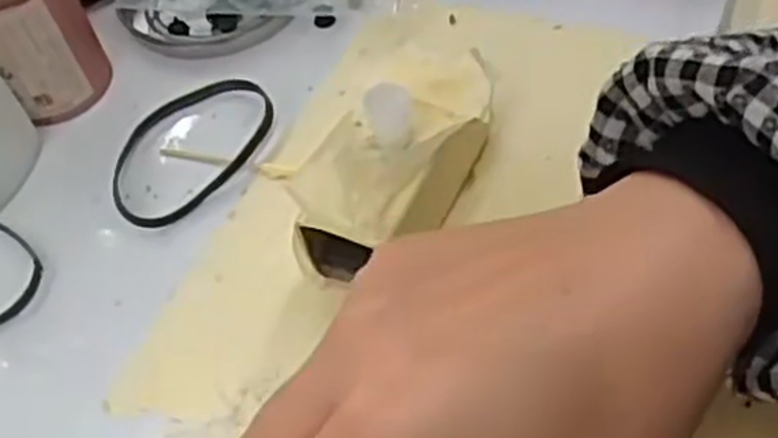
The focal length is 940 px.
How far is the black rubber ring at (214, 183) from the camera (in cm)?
34.0
